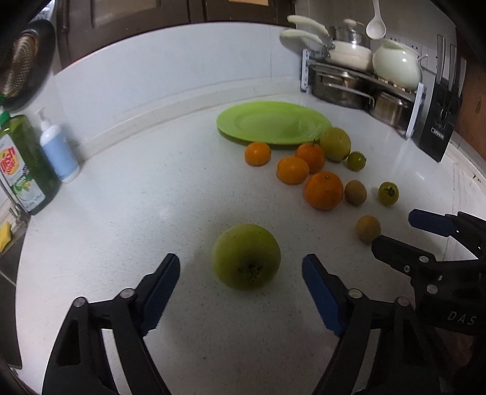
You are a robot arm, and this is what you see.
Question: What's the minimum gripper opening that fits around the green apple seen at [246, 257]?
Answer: Looks like 4.6 centimetres.

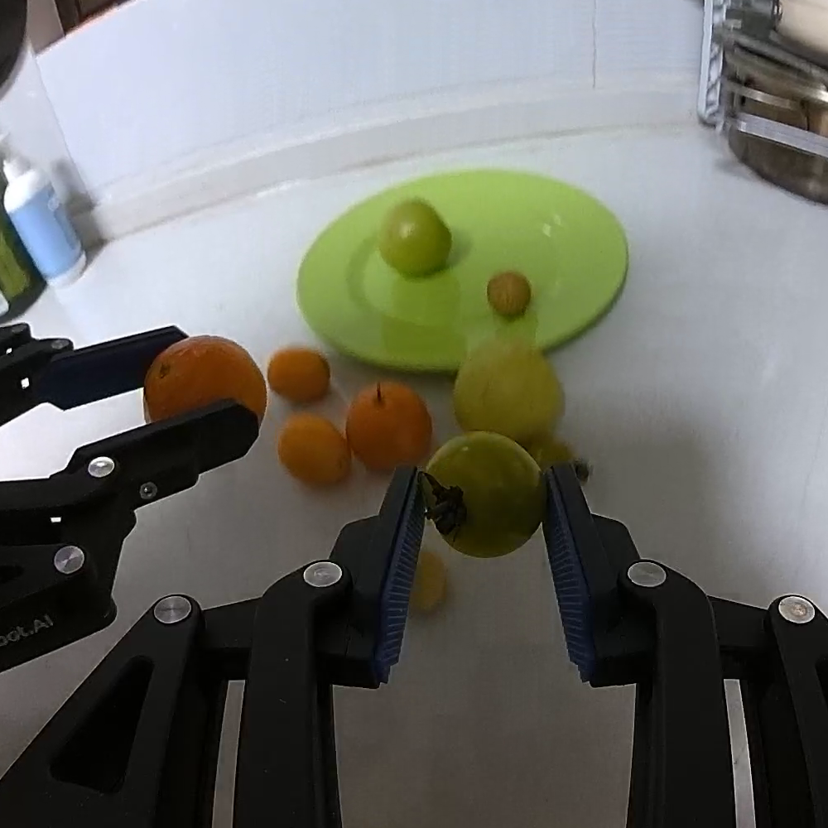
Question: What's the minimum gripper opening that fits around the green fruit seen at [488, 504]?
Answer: Looks like 2.6 centimetres.

